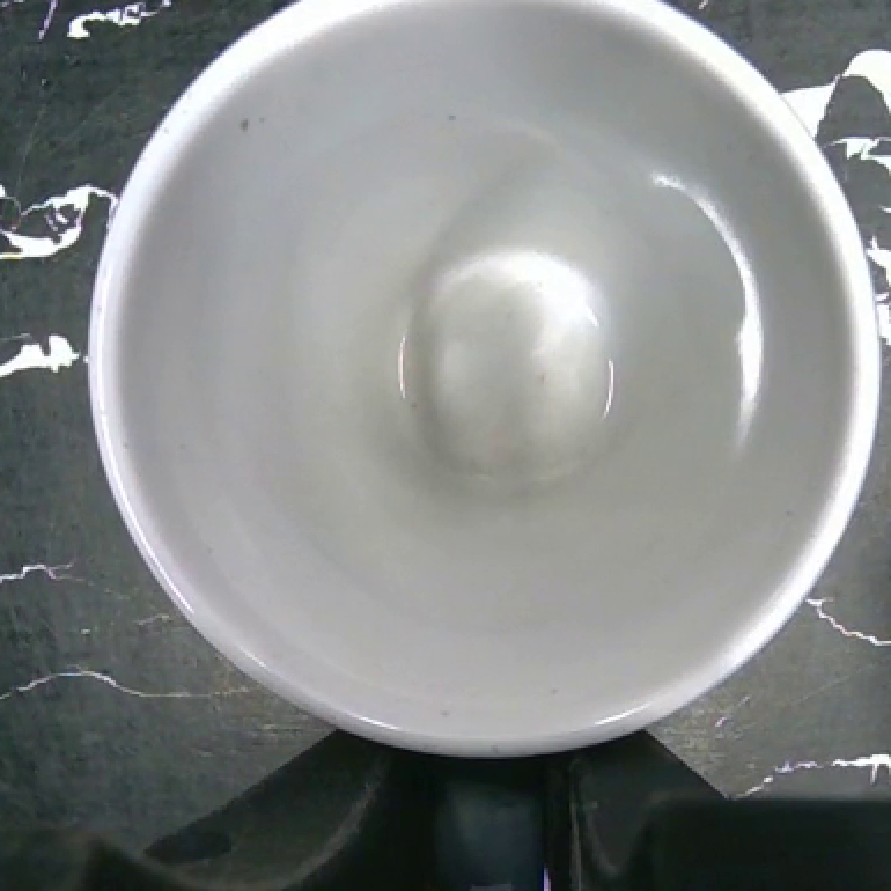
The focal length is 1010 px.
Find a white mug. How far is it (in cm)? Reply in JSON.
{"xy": [484, 302], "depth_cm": 11.2}
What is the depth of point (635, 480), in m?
0.11
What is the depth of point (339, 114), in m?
0.09
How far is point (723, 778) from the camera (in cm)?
19.9
